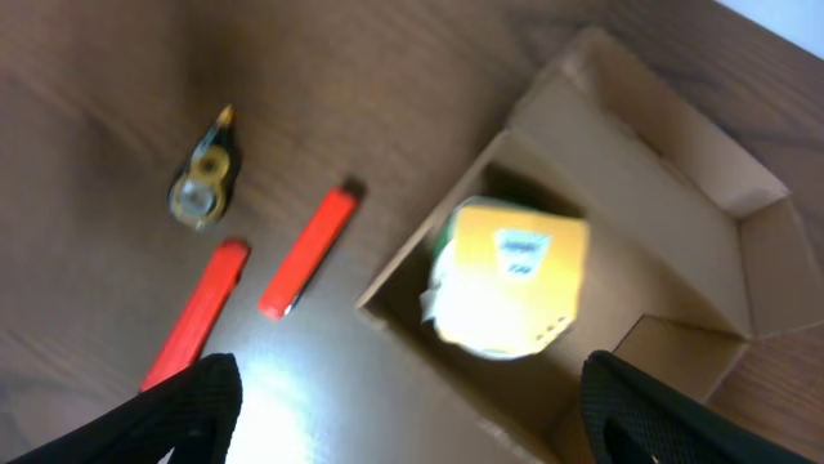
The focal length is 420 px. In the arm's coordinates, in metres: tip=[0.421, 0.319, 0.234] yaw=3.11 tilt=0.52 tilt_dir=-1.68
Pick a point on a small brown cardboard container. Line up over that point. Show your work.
Small brown cardboard container: at (702, 279)
Spot straight below the gripper: (396, 300)
Offset right in the image ≈ 0.188 m
Offset up in the image ≈ 0.019 m
Image right, in the arm's axes = (cos(yaw), sin(yaw)) = (cos(3.11), sin(3.11)) = (-1.000, 0.032)
Image up, in the arm's axes = (-sin(yaw), cos(yaw)) = (-0.032, -1.000)
Move = offset right × image right + offset up × image up = 0.188 × (-1.000, 0.032) + 0.019 × (-0.032, -1.000) = (-0.189, -0.013) m
New position = tip + move = (0.421, 0.319) + (-0.189, -0.013) = (0.232, 0.306) m
Distance to move = √((-0.189)² + (-0.013)²) = 0.189 m
Lined up to begin with (within 0.02 m)? 0.189 ≥ 0.02, so no
